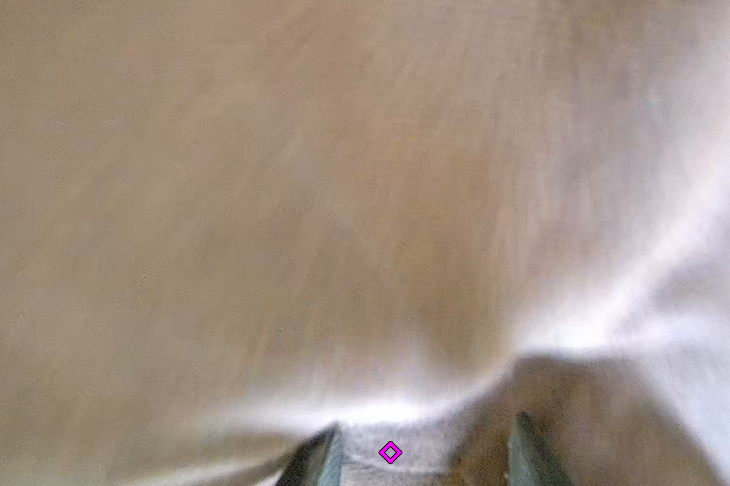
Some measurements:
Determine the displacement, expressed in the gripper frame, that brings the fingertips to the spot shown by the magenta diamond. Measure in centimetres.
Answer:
left by 0.6, then down by 0.4, then back by 0.1
